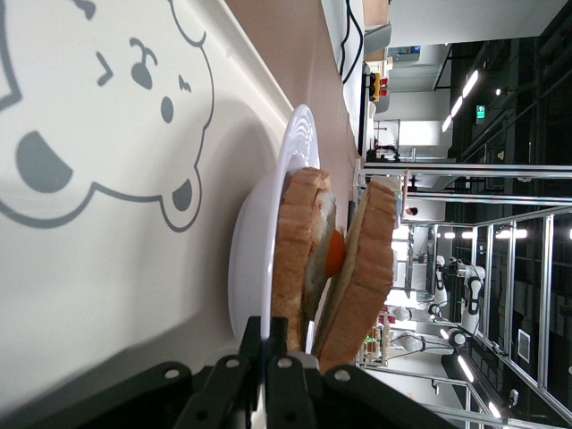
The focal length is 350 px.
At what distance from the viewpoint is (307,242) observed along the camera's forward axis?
0.159 metres

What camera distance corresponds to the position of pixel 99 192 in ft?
0.369

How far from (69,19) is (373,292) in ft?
0.479

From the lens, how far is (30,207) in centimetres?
9.0

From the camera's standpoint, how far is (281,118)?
0.991ft

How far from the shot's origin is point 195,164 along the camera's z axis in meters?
0.169

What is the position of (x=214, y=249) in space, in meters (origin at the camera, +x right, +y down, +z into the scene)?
(-0.041, 0.017, 0.193)

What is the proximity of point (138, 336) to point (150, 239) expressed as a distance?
0.038 meters

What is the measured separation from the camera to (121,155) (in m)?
0.121

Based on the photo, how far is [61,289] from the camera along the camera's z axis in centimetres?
10.0

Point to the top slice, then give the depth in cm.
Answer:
[367, 267], 15.6 cm

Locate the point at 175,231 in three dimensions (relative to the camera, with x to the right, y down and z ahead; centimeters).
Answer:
(-5.1, 0.6, 15.5)

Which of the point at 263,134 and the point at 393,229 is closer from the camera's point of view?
the point at 393,229

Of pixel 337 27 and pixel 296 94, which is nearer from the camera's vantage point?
pixel 296 94

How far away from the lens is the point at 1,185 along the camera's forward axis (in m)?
0.083

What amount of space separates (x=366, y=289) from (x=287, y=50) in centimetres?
25.6

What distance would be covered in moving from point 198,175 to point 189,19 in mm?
72

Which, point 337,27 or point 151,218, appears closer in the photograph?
point 151,218
